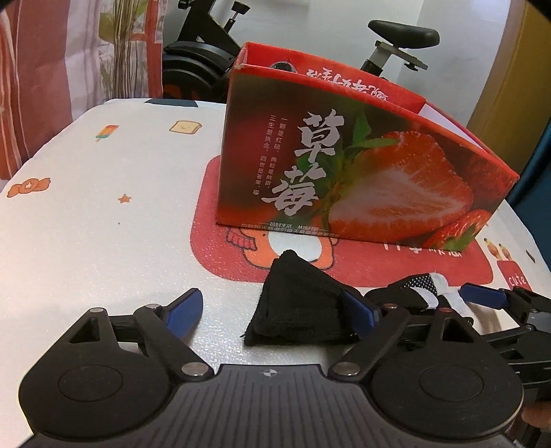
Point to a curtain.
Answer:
(51,69)

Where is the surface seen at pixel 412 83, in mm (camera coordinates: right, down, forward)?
(590, -618, 817)

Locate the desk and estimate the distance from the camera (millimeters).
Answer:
(103, 224), 184 millimeters

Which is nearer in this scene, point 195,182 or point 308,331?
point 308,331

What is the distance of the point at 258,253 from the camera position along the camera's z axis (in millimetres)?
203

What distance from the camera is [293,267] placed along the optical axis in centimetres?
16.7

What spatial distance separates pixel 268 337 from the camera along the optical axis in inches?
6.06

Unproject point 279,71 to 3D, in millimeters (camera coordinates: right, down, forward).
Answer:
(5, -93, 128)

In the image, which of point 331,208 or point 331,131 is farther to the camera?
point 331,208

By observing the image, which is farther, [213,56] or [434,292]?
[213,56]

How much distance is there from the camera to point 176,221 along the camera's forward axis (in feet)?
0.677

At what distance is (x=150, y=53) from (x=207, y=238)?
1.900 feet

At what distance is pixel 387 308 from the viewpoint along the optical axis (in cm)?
10.3

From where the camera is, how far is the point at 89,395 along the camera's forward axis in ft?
0.132

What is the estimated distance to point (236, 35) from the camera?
81.8 cm

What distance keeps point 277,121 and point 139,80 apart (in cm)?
52.9

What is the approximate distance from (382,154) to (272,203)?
0.301 ft

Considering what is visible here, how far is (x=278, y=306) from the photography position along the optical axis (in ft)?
0.497

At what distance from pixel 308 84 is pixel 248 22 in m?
0.999
